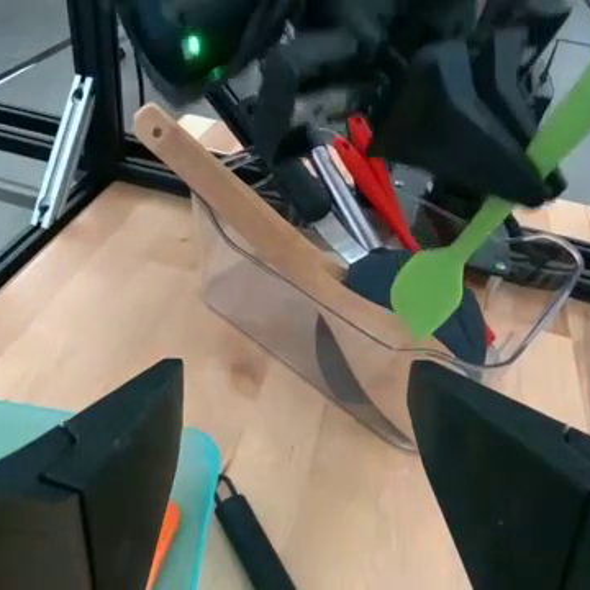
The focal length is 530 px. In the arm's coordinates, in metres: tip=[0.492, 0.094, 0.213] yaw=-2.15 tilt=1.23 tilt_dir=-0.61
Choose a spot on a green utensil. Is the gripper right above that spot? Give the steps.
Green utensil: at (582, 90)
Going straight down, the gripper lands: below the image
Offset right in the image ≈ 0.110 m
Offset up in the image ≈ 0.126 m
Image right, in the arm's axes = (cos(yaw), sin(yaw)) = (cos(-2.15), sin(-2.15)) = (-0.547, -0.837)
Image up, in the arm's axes = (-sin(yaw), cos(yaw)) = (0.837, -0.547)
Move = offset right × image right + offset up × image up = 0.110 × (-0.547, -0.837) + 0.126 × (0.837, -0.547) = (0.045, -0.161) m
Target = tip + move = (0.492, 0.094) + (0.045, -0.161) = (0.537, -0.067) m
Length of the move = √(0.045² + (-0.161)²) = 0.167 m
Lined up (within 0.02 m)? 0.167 ≥ 0.02, so no
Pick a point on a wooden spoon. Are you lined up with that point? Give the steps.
Wooden spoon: at (240, 187)
Going straight down, the gripper lands: below the image
Offset right in the image ≈ -0.012 m
Offset up in the image ≈ 0.254 m
Image right, in the arm's axes = (cos(yaw), sin(yaw)) = (cos(-2.15), sin(-2.15)) = (-0.547, -0.837)
Image up, in the arm's axes = (-sin(yaw), cos(yaw)) = (0.837, -0.547)
Move = offset right × image right + offset up × image up = -0.012 × (-0.547, -0.837) + 0.254 × (0.837, -0.547) = (0.219, -0.129) m
Target = tip + move = (0.492, 0.094) + (0.219, -0.129) = (0.711, -0.035) m
Length of the move = √(0.219² + (-0.129)²) = 0.254 m
Lined up (within 0.02 m)? 0.254 ≥ 0.02, so no
